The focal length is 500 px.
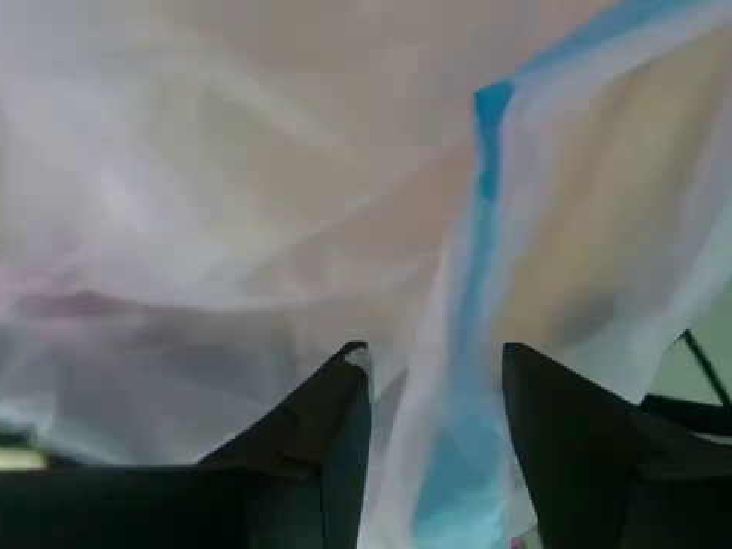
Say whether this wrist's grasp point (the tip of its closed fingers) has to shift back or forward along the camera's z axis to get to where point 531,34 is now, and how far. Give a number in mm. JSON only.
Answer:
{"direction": "forward", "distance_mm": 30}

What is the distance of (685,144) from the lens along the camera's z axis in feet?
0.518

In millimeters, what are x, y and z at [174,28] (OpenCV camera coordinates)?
(-52, -67, 138)

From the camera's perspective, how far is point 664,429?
0.209 feet

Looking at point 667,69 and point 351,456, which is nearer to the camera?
point 351,456

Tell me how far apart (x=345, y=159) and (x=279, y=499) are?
13.2 cm

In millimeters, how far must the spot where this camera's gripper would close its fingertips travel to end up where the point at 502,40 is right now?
95

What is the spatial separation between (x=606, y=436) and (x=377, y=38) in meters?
0.120

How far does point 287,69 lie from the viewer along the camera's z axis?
145 mm

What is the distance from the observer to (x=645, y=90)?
0.148 metres

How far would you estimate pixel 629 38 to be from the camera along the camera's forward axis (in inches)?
5.39

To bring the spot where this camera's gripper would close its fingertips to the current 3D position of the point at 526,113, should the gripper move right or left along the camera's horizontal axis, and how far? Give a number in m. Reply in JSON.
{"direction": "right", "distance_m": 0.033}

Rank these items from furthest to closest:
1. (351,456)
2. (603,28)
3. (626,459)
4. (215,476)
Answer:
(603,28) > (351,456) > (626,459) > (215,476)

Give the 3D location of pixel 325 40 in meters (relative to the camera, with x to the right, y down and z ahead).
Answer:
(-0.011, -0.066, 0.140)

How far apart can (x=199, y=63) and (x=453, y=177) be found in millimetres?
85

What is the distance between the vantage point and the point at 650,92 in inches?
5.84

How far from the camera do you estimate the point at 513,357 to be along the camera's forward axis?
9.3 cm

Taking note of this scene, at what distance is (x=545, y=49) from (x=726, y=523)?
133 mm

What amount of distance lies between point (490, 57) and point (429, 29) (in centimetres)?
2.0

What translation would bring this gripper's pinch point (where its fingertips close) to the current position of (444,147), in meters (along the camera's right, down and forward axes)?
(0.009, -0.062, 0.052)

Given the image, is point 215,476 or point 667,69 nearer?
point 215,476

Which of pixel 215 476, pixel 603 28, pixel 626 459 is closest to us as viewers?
pixel 215 476

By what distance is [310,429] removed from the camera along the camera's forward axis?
0.217 ft

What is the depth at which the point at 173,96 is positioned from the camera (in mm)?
149

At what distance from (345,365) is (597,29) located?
120 mm

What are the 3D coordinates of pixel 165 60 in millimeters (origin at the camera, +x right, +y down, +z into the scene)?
(-56, -60, 143)

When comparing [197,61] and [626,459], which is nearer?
[626,459]
